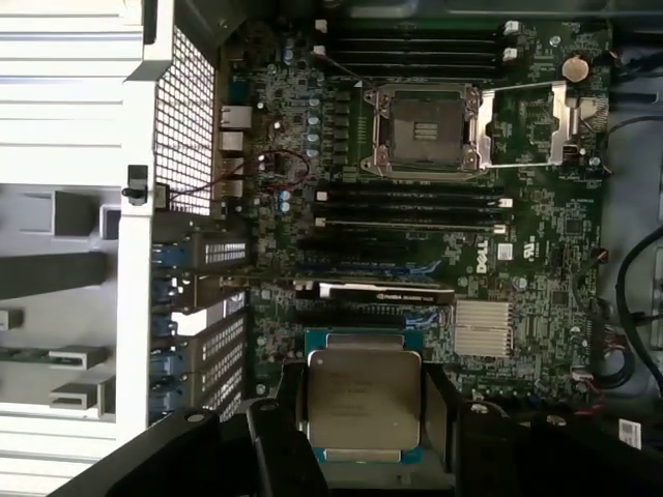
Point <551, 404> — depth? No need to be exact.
33 centimetres.

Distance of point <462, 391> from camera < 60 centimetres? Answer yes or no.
Yes.

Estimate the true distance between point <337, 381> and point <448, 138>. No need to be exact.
24 centimetres.

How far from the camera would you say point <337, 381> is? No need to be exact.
16 centimetres.

